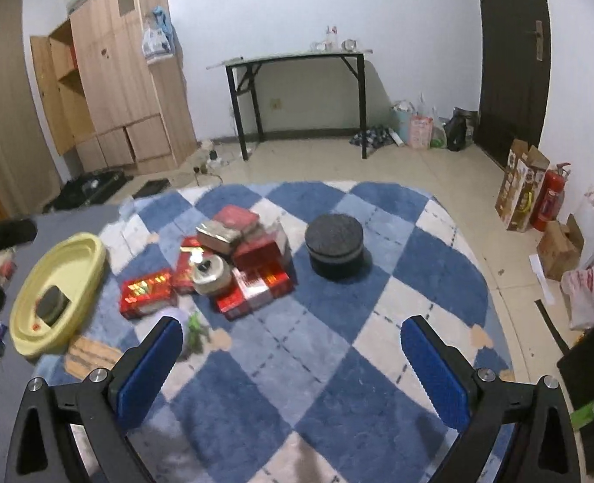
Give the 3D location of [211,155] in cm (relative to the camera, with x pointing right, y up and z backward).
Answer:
(-64.4, 64.4, -188.7)

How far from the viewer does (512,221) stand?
102.1 cm

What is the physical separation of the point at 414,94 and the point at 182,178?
6.237 feet

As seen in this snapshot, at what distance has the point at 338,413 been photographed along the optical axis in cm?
18.5

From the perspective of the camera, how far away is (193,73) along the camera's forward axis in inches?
68.90

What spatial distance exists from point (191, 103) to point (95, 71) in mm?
905

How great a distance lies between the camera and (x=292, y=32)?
152.4 centimetres

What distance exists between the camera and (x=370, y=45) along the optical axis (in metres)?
1.54

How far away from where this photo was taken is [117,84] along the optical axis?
1380 millimetres

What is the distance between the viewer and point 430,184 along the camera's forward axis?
57.51 inches

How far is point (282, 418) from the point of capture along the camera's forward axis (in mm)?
188

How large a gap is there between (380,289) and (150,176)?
2.16 m

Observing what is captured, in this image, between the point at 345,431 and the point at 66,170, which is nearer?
the point at 345,431

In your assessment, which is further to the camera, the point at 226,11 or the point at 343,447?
the point at 226,11

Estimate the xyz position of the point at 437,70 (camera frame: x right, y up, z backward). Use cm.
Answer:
(111.4, 132.4, -157.6)

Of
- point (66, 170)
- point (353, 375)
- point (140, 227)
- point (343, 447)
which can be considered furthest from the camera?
point (66, 170)

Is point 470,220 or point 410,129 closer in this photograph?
point 470,220

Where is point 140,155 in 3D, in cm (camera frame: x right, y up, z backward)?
(-126.7, 69.2, -184.1)

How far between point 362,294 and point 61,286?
1.776 ft

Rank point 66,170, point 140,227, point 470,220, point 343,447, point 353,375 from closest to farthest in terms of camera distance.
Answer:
point 343,447, point 353,375, point 140,227, point 470,220, point 66,170

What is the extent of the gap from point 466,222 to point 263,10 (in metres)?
1.92

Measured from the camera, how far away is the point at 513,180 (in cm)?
94.7

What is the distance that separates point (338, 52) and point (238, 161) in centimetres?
104.7
